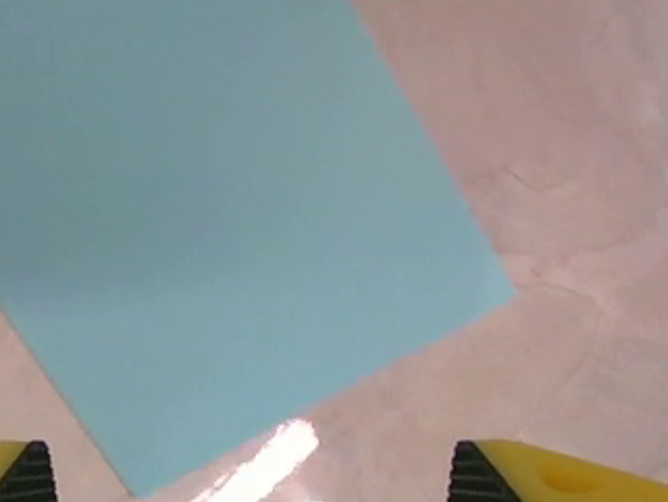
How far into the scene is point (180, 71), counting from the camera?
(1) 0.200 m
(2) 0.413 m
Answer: 1
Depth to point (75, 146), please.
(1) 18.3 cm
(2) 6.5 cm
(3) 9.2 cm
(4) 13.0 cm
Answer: 1
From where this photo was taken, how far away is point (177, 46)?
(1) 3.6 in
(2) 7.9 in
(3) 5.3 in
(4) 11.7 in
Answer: 2
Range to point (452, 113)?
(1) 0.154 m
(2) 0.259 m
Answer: 2
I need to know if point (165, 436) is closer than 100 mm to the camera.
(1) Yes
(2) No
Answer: 2
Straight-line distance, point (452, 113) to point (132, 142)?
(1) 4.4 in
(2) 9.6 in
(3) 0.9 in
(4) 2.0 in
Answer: 1
